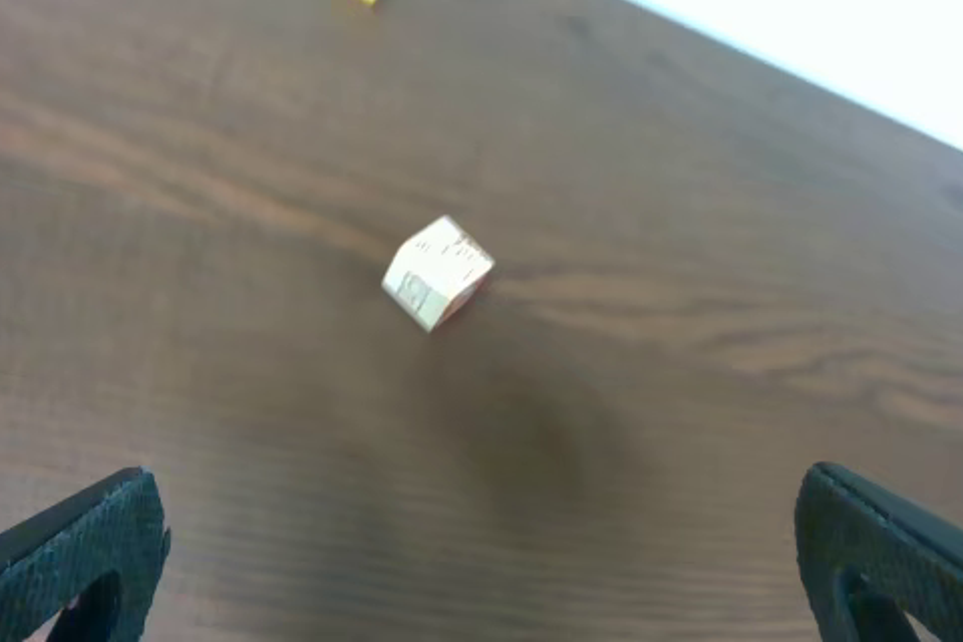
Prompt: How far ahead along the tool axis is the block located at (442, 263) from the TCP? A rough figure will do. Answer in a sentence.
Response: The forward distance from the fingertips along the gripper's pointing direction to the block located at (442, 263) is 17 centimeters.

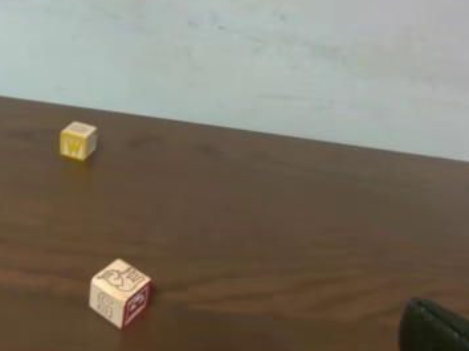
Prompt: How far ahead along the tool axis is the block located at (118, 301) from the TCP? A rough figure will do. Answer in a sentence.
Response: The forward distance from the fingertips along the gripper's pointing direction to the block located at (118, 301) is 15 centimeters.

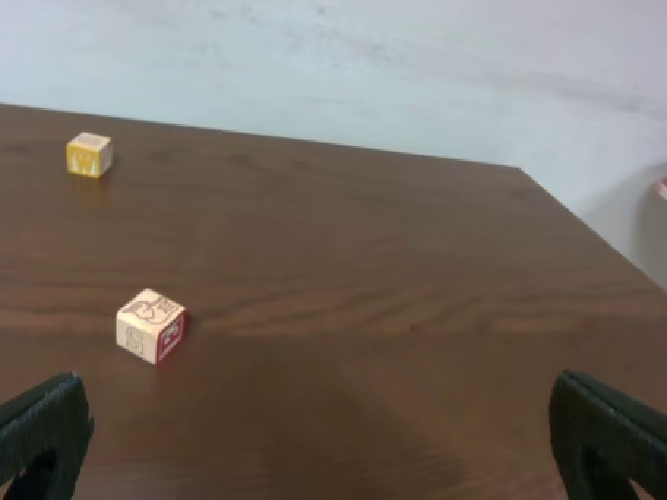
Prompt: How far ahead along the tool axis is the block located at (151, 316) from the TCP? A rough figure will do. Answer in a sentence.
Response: The forward distance from the fingertips along the gripper's pointing direction to the block located at (151, 316) is 17 centimeters.

